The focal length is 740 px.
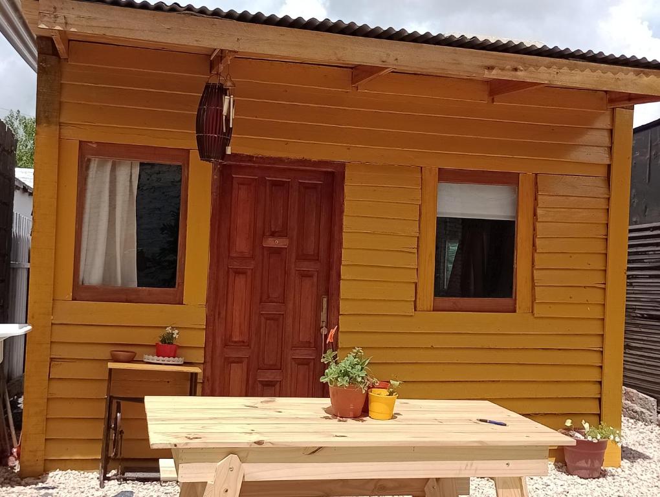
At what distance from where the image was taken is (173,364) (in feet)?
16.9

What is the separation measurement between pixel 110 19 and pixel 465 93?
111 inches

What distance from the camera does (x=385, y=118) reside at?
575cm

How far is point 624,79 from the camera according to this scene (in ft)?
17.0

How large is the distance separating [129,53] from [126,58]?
5 centimetres

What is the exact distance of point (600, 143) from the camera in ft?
20.3

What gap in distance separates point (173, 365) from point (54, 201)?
4.59 ft

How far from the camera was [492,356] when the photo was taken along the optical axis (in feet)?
19.6

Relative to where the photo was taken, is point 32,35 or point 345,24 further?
point 32,35

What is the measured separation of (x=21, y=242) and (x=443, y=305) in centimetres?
487

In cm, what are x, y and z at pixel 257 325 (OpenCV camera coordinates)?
(-55, 58, 566)

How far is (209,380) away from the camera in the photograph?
5.50m

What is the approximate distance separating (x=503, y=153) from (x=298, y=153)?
1686 mm

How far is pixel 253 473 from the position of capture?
2.95 meters

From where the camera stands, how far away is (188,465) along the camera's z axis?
9.35 feet

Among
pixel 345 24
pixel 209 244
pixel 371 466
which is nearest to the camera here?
pixel 371 466

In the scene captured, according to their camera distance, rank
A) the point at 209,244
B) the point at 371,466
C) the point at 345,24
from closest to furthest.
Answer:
the point at 371,466
the point at 345,24
the point at 209,244

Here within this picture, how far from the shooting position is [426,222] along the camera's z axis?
5855 mm

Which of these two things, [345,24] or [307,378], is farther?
[307,378]

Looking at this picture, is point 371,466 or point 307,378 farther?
point 307,378

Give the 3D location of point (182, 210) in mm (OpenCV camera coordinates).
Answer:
(-1071, -275, 5410)

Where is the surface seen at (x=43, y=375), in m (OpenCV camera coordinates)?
(-1.98, 0.88, 5.15)

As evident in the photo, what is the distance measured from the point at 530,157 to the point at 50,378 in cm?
403
